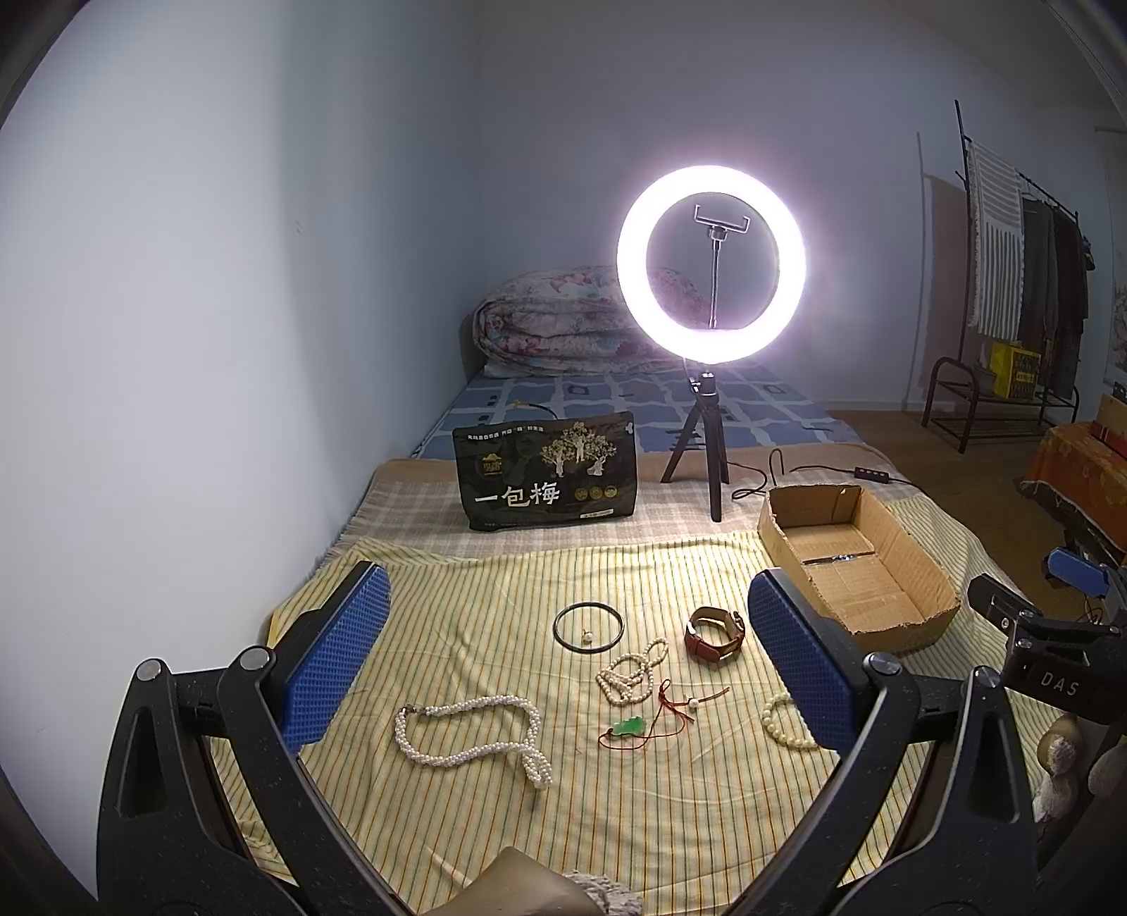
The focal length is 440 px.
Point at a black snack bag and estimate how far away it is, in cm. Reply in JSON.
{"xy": [545, 472], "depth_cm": 57.2}
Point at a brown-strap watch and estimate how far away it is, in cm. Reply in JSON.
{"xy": [715, 633], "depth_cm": 39.4}
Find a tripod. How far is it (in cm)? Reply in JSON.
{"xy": [713, 437], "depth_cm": 59.0}
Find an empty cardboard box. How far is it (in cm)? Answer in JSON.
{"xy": [910, 612], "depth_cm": 35.1}
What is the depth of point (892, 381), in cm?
183.5
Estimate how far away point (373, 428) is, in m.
0.714
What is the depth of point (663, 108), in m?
1.357
